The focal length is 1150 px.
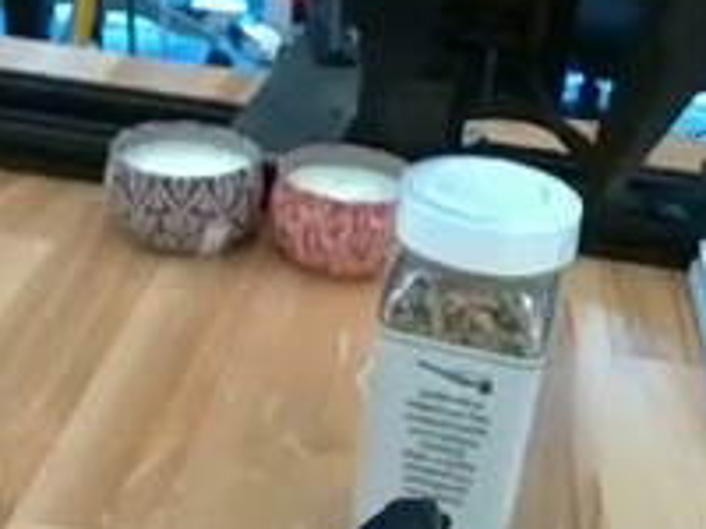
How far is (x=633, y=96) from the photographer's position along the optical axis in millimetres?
232

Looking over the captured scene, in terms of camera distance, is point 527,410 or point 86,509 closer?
point 527,410

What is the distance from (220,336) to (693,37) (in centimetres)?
23.7

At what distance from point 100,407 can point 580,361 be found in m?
0.18

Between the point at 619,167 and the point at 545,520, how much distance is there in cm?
13.7

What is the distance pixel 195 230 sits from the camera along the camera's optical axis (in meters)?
0.46

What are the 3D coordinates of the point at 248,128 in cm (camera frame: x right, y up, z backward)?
(-4.7, 6.2, -54.0)

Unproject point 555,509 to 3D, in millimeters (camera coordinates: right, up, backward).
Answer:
(63, -76, -345)

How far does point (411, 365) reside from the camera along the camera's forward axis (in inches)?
11.09

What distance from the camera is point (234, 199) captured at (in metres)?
0.47

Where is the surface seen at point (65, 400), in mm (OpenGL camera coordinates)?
(-91, -44, -372)

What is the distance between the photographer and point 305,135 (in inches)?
21.28

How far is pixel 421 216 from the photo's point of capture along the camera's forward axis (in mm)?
270

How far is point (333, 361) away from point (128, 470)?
0.09 m

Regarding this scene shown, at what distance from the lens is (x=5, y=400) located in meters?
0.37

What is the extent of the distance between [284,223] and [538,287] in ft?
0.68

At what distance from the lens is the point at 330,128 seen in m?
0.56

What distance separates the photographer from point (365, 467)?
0.30 meters

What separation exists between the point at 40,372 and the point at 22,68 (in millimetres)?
301
